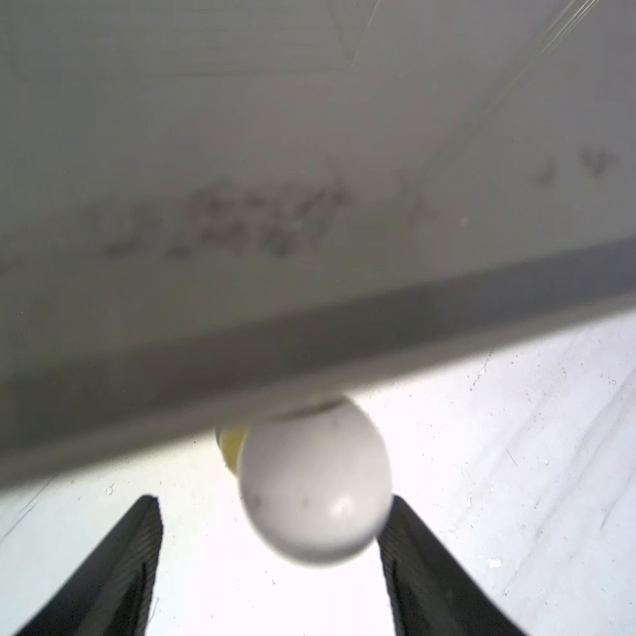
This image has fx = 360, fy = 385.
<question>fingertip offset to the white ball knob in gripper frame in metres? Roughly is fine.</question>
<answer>Estimate: 0.01 m to the right, 0.04 m up and 0.02 m back.</answer>
